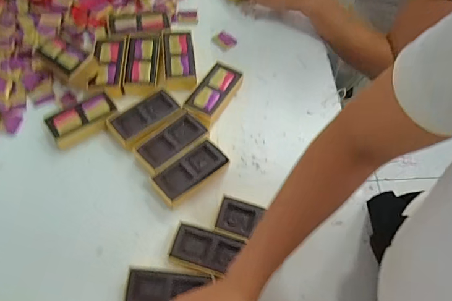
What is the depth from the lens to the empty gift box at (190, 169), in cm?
53.1
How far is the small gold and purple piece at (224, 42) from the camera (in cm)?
65.9
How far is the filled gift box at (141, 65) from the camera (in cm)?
60.4
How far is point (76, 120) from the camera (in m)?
0.546
